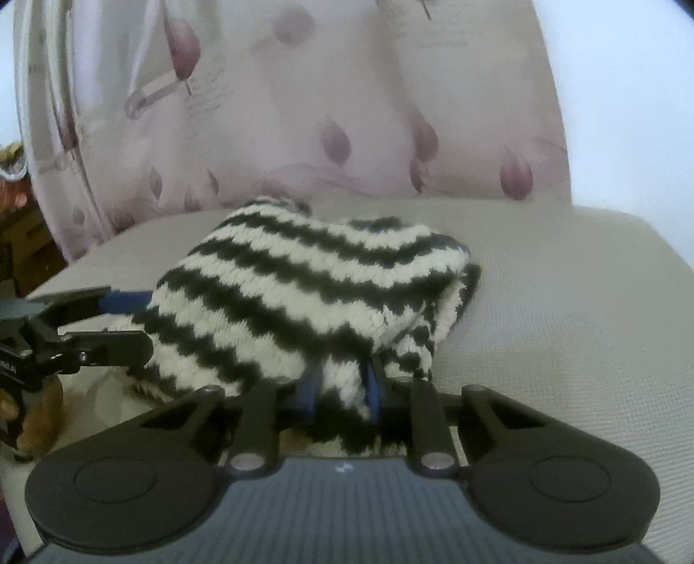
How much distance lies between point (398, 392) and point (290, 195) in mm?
560

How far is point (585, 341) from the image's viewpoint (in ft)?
0.626

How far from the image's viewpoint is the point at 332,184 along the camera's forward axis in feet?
1.841

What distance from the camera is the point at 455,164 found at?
449mm

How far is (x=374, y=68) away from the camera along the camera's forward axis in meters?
0.417

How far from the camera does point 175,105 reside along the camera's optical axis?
55.7 centimetres

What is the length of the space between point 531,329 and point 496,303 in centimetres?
4.2

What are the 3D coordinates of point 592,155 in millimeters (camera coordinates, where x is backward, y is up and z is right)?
(-374, 214, 383)

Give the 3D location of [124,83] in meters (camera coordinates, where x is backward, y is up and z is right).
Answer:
(-0.536, 0.521, -0.565)

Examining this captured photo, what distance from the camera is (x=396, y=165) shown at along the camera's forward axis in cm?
50.1

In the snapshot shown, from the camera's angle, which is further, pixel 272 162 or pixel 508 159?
pixel 272 162

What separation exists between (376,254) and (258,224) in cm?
10.2

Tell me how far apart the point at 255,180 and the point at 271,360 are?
0.530 m

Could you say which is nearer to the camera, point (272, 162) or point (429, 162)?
point (429, 162)

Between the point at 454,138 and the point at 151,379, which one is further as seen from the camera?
the point at 454,138

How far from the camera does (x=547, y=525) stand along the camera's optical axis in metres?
0.035

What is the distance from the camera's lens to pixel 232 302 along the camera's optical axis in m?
0.171

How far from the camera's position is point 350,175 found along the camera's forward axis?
541 millimetres

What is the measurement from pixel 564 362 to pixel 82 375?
1.318 ft

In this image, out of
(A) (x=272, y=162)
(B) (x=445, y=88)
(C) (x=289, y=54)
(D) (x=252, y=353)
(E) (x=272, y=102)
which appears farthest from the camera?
(A) (x=272, y=162)

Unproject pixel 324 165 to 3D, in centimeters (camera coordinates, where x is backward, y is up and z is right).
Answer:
(-54.4, 22.4, -4.6)

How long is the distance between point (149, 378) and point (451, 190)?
0.471 m

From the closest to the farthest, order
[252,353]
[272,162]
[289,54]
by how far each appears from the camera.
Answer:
1. [252,353]
2. [289,54]
3. [272,162]
